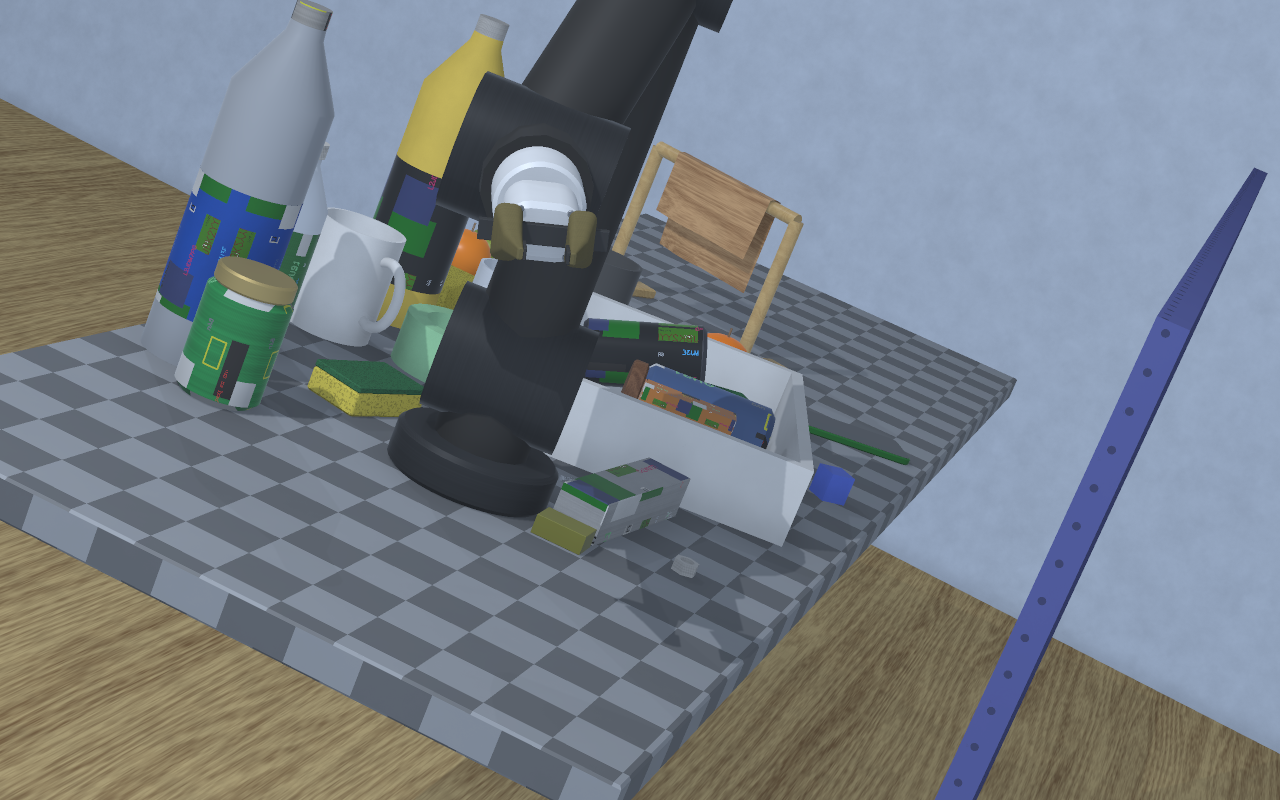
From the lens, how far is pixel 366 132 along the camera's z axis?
527.7cm

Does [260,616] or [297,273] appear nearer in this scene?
[260,616]

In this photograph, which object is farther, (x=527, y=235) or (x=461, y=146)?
(x=461, y=146)

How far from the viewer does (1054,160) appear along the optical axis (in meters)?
4.660

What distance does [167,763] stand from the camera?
9.077 ft

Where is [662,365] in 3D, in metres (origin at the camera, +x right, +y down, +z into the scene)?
(0.022, -0.034, 2.271)

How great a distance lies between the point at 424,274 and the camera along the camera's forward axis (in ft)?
7.464

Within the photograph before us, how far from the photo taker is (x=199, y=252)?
188.2 cm

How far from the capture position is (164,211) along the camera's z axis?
5243 mm

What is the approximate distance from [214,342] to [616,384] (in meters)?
0.559

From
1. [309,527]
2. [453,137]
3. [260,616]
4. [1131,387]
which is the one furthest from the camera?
[453,137]

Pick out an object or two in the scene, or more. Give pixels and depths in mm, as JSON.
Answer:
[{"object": "nut", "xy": [685, 566], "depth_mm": 1890}, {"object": "phone", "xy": [856, 438], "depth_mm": 2556}]

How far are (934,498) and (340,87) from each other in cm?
165.1

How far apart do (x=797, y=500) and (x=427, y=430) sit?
371mm

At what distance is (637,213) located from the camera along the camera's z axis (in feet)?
9.183

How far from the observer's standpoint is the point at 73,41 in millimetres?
5573

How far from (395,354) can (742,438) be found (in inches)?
13.12

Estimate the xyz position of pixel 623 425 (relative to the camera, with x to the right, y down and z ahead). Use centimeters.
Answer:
(-1.5, 2.3, 205.9)
